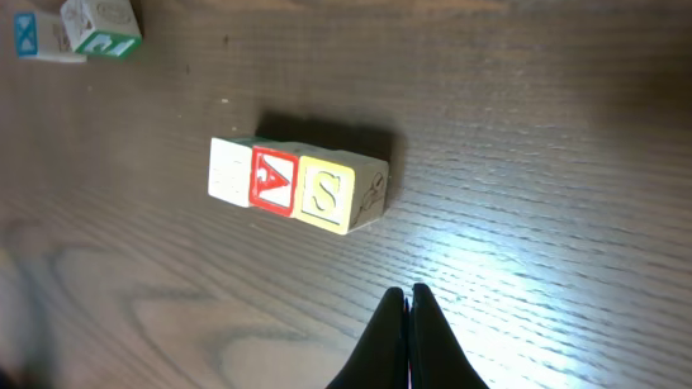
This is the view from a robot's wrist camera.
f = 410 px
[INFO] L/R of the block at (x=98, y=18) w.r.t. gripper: Left
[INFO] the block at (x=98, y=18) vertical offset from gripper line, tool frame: 5.2 cm up
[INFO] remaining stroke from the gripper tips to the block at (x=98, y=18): 19.2 cm
